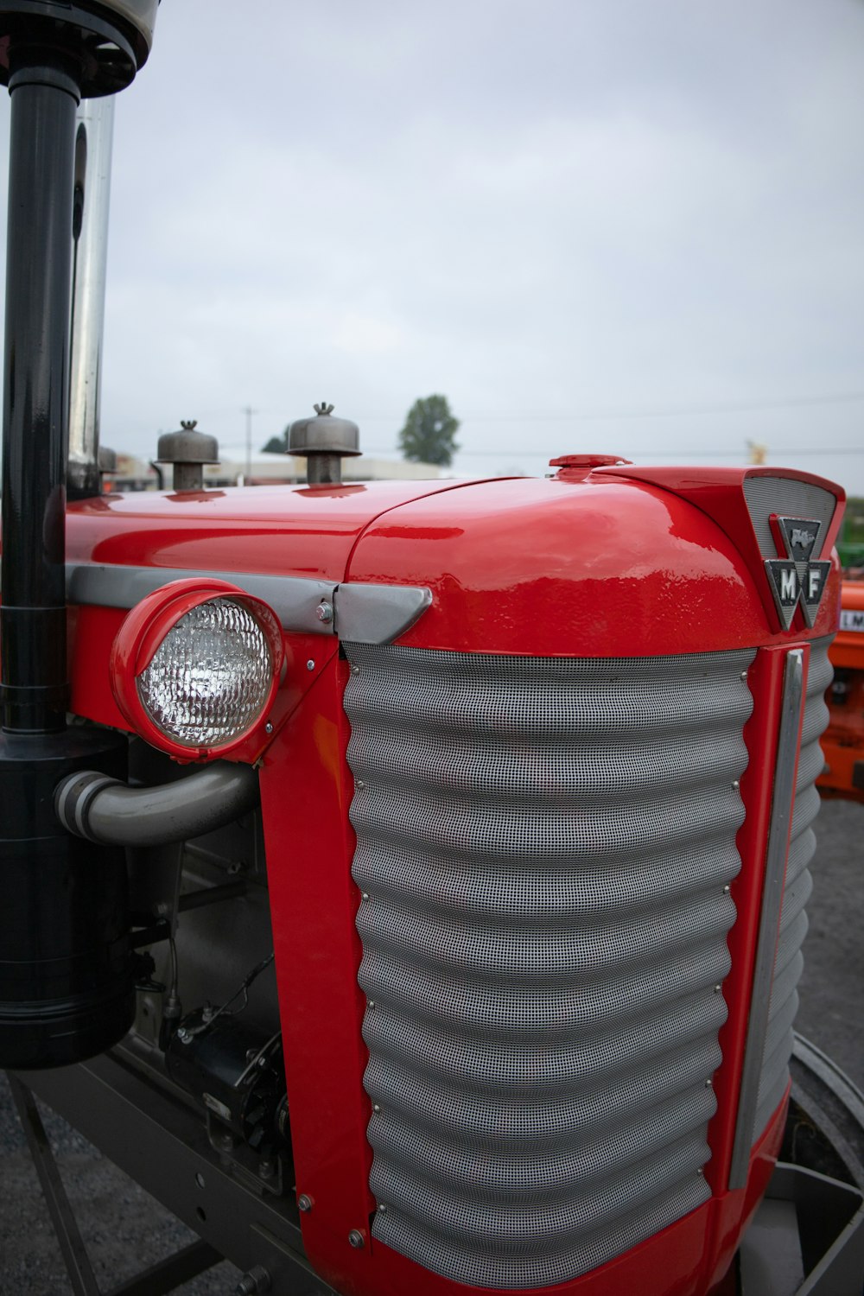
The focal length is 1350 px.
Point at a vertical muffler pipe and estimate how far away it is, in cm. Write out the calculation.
Location: (90, 290)
Edges: (82, 497), (93, 100)
Span in pixels = sqrt((93 - 82)^2 + (497 - 100)^2) = 397 px
Physical span ≈ 55.9 cm
Depth = focal length * physical span / span in pixels = 1350 * 55.9 / 397 = 190.1 cm
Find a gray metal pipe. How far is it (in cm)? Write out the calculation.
Location: (155, 805)
Edges: (57, 816), (257, 795)
Span in pixels = sqrt((257 - 57)^2 + (816 - 795)^2) = 201 px
Physical span ≈ 19.8 cm
Depth = focal length * physical span / span in pixels = 1350 * 19.8 / 201 = 133.0 cm
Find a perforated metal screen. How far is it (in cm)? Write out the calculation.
Location: (542, 945)
Edges: (526, 1282), (557, 660)
Span in pixels = sqrt((557 - 526)^2 + (1282 - 660)^2) = 623 px
Physical span ≈ 56.5 cm
Depth = focal length * physical span / span in pixels = 1350 * 56.5 / 623 = 122.4 cm
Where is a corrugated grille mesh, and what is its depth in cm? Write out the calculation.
Location: (794, 893)
Edges: (758, 1137), (825, 639)
Span in pixels = sqrt((825 - 758)^2 + (1137 - 639)^2) = 502 px
Physical span ≈ 56.9 cm
Depth = focal length * physical span / span in pixels = 1350 * 56.9 / 502 = 153.0 cm
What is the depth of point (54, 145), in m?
1.410
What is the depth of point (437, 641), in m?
1.192
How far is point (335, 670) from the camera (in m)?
1.265
